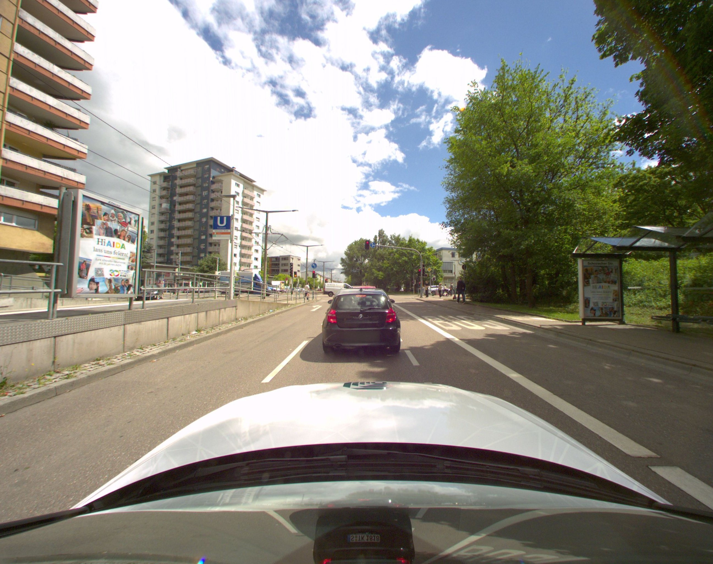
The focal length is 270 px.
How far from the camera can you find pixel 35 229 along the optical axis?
71.6 ft

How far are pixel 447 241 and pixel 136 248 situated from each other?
21411 mm

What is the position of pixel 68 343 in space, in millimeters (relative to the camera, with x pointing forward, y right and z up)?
(4423, -4856, -1035)

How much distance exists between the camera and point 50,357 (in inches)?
164

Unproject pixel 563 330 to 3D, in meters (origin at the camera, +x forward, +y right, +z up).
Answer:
(7.54, 5.71, -1.40)

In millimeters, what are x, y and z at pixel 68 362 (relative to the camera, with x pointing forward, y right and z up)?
(4401, -4830, -1324)

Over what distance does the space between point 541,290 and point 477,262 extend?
205 inches

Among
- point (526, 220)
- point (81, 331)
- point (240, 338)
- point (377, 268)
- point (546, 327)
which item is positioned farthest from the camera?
point (377, 268)

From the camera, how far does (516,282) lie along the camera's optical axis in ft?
62.7

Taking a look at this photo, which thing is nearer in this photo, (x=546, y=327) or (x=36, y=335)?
(x=36, y=335)

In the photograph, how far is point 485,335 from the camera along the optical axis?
7706mm

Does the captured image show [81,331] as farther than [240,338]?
No

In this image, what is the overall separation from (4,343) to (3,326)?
0.24 metres

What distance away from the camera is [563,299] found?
56.2 ft

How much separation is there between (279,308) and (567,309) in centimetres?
1583

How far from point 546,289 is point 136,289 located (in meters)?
21.9

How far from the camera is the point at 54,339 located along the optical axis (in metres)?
4.20

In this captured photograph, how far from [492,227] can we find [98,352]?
1664cm

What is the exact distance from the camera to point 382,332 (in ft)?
17.5

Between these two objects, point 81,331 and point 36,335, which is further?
point 81,331

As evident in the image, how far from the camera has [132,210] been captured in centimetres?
567

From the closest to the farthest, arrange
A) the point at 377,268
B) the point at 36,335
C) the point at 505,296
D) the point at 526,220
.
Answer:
the point at 36,335
the point at 526,220
the point at 505,296
the point at 377,268

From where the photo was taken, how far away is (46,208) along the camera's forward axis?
21.8 m
